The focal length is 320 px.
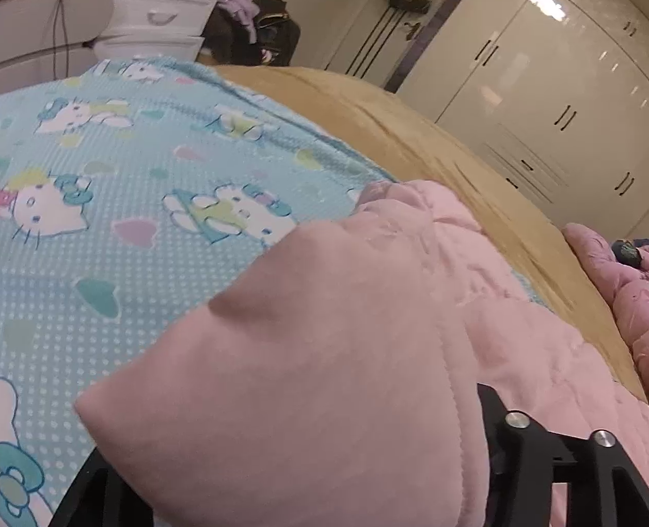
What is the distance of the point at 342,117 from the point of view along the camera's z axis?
61.2 centimetres

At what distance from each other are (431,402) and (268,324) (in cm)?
3.9

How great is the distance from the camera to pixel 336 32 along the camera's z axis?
100.34 inches

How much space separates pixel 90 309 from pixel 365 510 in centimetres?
16.4

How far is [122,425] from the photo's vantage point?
1.88 inches

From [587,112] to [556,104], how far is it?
287 mm

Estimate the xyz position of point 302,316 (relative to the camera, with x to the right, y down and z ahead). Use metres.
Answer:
(-0.005, 0.012, 0.069)

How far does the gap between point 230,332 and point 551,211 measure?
285.0 cm

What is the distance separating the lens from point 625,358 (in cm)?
61.9

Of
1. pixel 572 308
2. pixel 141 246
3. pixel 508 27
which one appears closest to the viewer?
pixel 141 246

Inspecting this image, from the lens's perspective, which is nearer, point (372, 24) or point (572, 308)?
point (572, 308)

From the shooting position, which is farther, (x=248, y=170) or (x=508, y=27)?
(x=508, y=27)

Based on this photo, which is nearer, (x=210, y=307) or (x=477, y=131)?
(x=210, y=307)

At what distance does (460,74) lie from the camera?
195.4cm

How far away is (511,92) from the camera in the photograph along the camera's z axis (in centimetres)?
185.7

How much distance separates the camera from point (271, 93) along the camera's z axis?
0.52m

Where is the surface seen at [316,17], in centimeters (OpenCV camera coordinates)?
(-14.0, -215.6, 218.1)

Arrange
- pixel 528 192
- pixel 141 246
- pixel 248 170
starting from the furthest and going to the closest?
1. pixel 528 192
2. pixel 248 170
3. pixel 141 246

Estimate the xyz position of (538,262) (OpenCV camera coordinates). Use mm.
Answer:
(511, -9, 640)

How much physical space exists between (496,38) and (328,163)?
239.3cm

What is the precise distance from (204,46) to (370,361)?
156.1 centimetres

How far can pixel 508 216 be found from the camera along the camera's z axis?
816mm

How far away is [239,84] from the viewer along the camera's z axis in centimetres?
49.6
